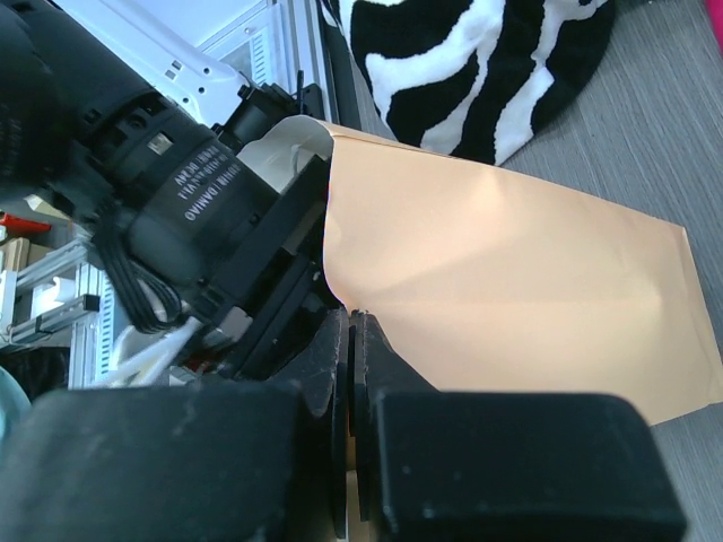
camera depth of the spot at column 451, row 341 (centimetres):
18.0
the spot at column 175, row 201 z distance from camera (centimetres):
15.0
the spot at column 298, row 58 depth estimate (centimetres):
63.9
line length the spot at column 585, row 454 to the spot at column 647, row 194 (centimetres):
42.4
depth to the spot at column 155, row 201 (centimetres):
14.8
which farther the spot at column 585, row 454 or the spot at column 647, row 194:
spot at column 647, row 194
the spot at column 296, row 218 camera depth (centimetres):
16.3
